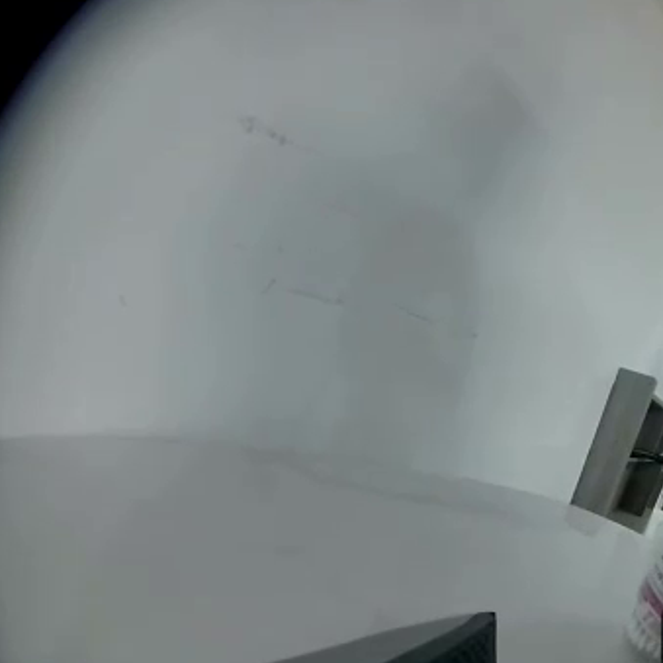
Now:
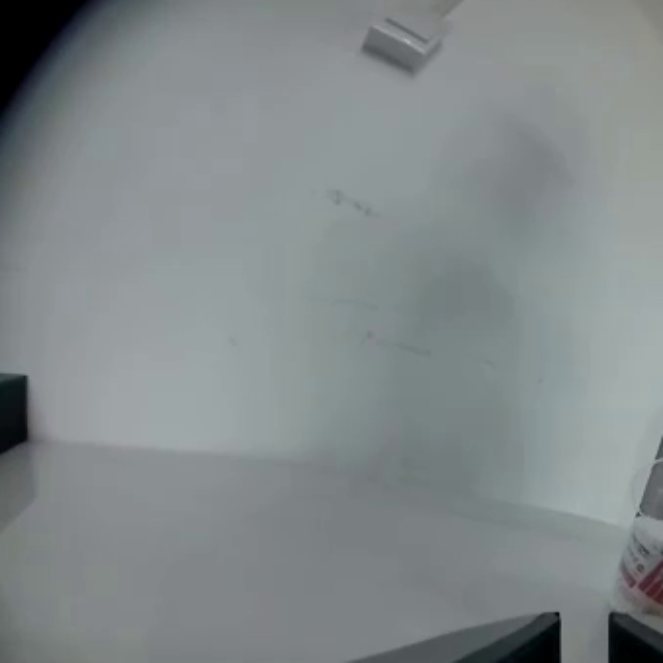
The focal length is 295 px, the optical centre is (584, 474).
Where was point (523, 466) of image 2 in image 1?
[453, 432]
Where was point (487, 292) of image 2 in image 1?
[415, 233]
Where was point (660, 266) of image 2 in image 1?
[615, 223]
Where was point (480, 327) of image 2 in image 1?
[403, 273]
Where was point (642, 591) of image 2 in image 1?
moved
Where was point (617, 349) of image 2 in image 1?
[561, 306]
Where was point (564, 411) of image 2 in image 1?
[499, 372]
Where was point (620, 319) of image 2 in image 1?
[567, 275]
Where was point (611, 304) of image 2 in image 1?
[558, 256]
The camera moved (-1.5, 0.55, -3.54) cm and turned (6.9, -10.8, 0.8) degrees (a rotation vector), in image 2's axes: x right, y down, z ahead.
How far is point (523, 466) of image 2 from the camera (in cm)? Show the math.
Match in image 1: (453, 432)
Lens distortion: too large to triangulate
Depth by eye ≈ 56.4 cm
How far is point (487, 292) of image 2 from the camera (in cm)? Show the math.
Match in image 1: (415, 233)
Lens distortion: too large to triangulate
Depth by eye ≈ 39.1 cm
